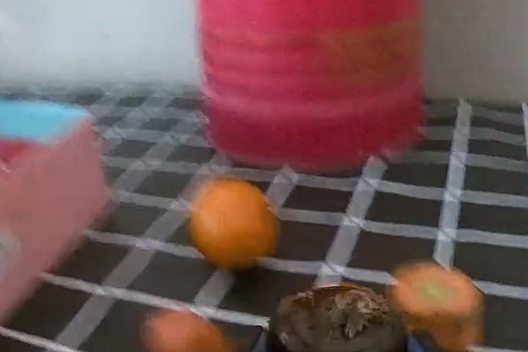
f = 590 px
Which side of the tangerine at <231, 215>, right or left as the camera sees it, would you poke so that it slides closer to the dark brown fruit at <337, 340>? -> left
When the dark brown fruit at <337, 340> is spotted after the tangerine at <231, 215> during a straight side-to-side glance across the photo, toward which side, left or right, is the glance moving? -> right
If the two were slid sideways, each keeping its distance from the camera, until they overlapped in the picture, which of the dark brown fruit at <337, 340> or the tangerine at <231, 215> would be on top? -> the dark brown fruit
